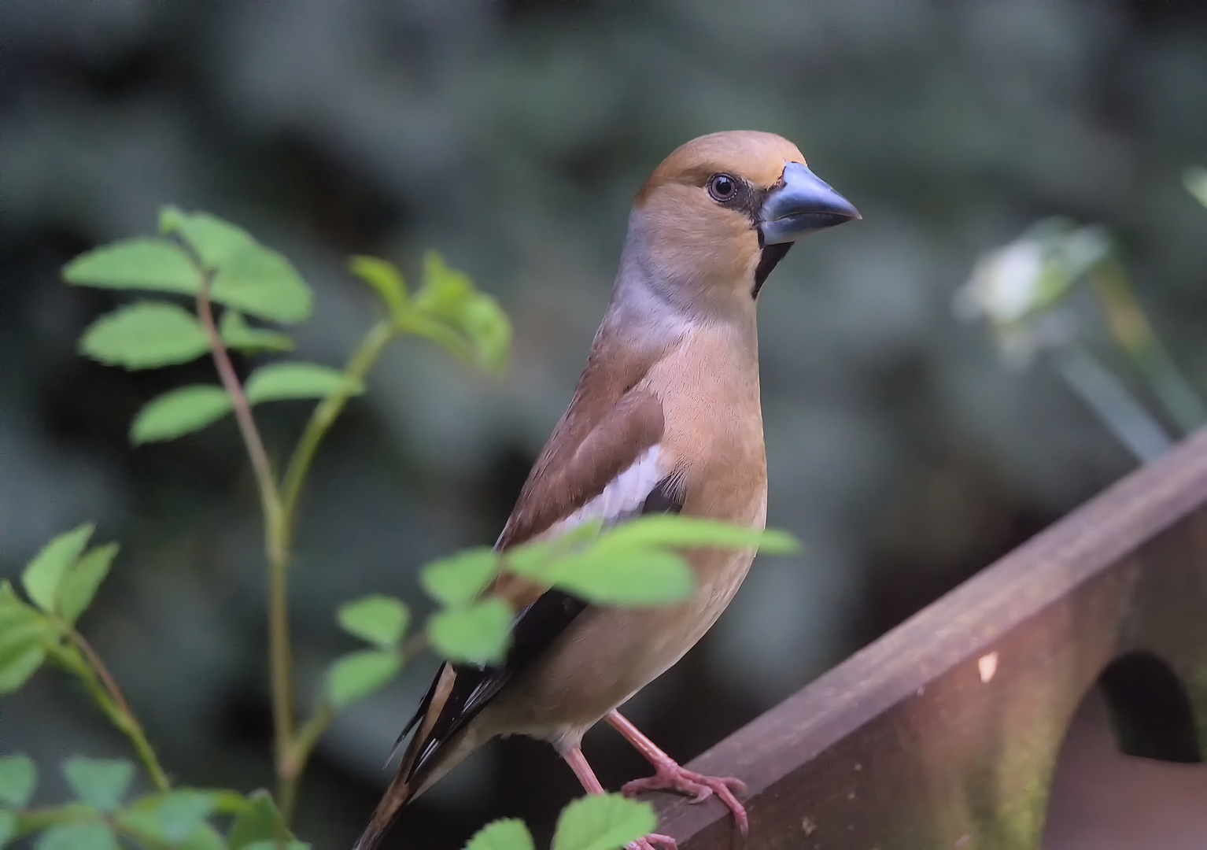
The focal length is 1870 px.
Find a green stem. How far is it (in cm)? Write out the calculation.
Pixel: (269, 540)
Opposite edges: (208, 275), (284, 782)
Apparent span = √((284 − 208)² + (782 − 275)²) = 513 px
Physical span ≈ 9.7 cm
Distance from the camera = focal length × physical span ÷ apparent span = 1870 × 9.7 ÷ 513 = 35.4 cm
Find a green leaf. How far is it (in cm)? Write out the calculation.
Pixel: (692, 536)
Opposite edges: (603, 534), (798, 544)
Apparent span = √((798 − 603)² + (544 − 534)²) = 195 px
Physical span ≈ 3.5 cm
Distance from the camera = focal length × physical span ÷ apparent span = 1870 × 3.5 ÷ 195 = 33.6 cm
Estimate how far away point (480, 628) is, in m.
0.327
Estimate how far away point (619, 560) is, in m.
0.329
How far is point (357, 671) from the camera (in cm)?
32.9
